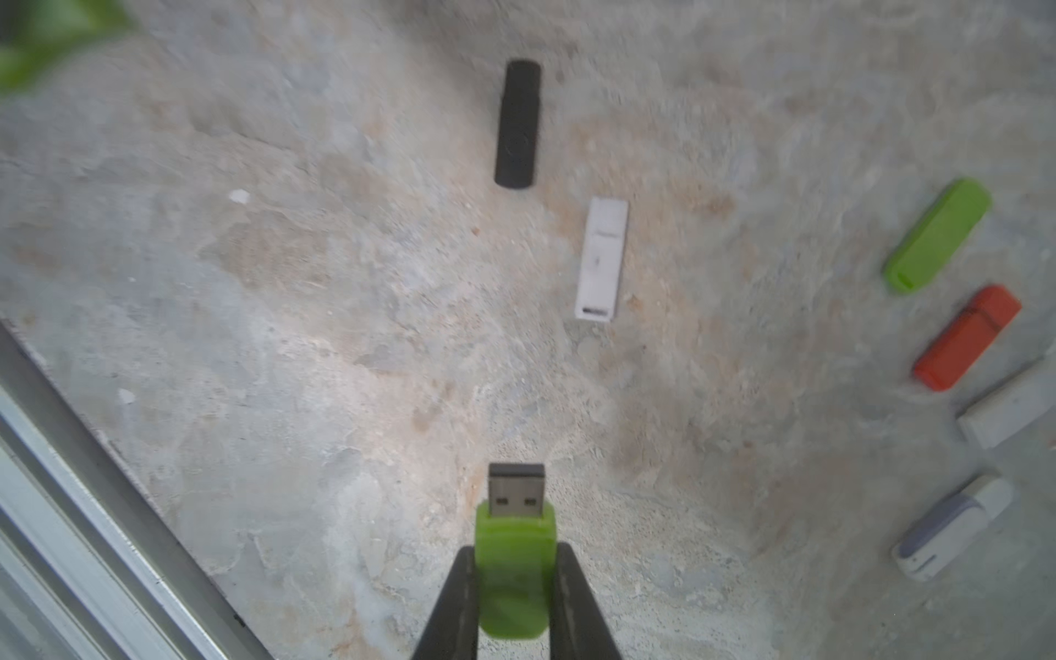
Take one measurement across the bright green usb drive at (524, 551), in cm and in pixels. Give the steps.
Physical size ~ 1.8 cm
Edges: (474, 551), (555, 551)
Size in pixels = 555 - 474 = 81 px
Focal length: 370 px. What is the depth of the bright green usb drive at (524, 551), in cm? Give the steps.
Distance = focal length * physical size / size in pixels = 370 * 1.8 / 81 = 8.2 cm
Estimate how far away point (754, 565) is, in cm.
19.9
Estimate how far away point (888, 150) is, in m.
0.188
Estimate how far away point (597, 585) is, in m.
0.199
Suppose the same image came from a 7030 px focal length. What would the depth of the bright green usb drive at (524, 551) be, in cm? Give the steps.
Distance = focal length * physical size / size in pixels = 7030 * 1.8 / 81 = 156.2 cm
